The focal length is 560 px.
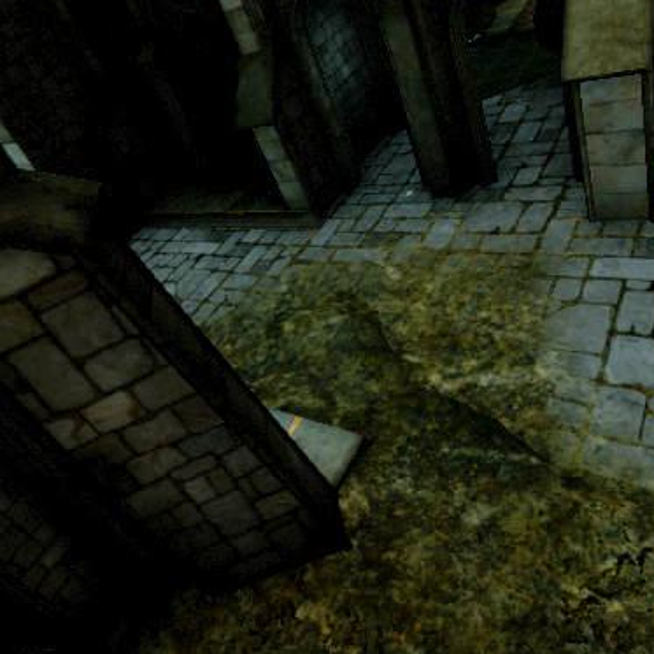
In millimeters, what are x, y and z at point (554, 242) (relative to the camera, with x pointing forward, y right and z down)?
(8689, 3407, -1314)

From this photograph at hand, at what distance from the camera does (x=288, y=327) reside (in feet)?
30.7

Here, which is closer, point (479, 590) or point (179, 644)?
point (479, 590)

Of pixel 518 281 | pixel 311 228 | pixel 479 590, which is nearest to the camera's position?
pixel 479 590

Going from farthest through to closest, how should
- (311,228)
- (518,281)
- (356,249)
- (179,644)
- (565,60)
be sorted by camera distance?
(311,228) → (356,249) → (518,281) → (565,60) → (179,644)

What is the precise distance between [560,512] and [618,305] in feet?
10.1

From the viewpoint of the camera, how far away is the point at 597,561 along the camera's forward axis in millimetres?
5290

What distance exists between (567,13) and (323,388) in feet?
19.0

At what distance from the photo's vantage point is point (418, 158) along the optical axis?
10739 millimetres

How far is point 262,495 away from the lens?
207 inches

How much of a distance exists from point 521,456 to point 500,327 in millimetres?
2075

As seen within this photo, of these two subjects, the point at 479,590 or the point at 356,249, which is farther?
the point at 356,249

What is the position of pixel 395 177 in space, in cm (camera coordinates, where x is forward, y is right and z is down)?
(1190, 144, -323)

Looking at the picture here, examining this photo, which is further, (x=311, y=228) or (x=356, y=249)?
(x=311, y=228)

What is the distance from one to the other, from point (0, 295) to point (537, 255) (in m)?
7.41

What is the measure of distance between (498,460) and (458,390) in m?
1.19

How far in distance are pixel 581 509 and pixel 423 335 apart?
10.4 feet

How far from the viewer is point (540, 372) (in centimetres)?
714

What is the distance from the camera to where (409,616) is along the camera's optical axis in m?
5.37

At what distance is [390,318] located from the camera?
345 inches

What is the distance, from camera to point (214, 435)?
4.70 meters

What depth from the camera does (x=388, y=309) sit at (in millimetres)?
8913

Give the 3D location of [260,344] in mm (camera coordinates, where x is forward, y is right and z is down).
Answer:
(9399, -1137, 256)
